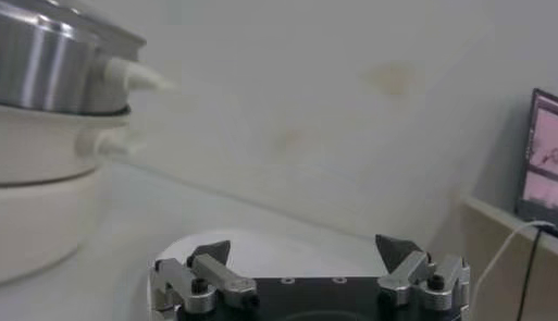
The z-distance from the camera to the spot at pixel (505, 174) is 29.6 inches.
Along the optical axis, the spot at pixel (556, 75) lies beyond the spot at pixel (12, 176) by 18.5 inches.
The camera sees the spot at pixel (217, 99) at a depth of 26.8 inches.
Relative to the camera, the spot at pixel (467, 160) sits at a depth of 29.2 inches.
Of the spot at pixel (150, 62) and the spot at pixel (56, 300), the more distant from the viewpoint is the spot at pixel (150, 62).
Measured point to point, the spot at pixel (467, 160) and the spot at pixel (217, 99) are 20.9 inches apart.
